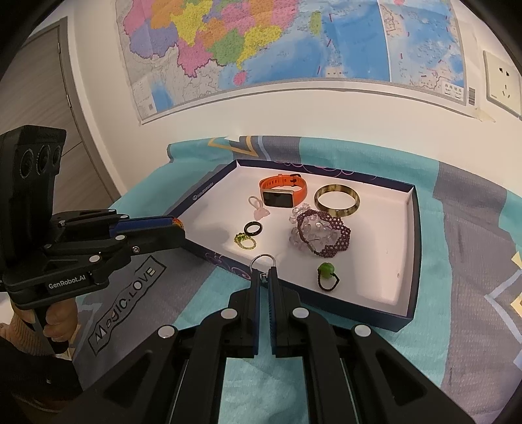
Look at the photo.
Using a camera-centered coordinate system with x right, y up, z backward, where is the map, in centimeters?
(-7.4, 34.0, -29.9)

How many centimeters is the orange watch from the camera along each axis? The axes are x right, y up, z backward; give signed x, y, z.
(1.4, 3.7, -26.3)

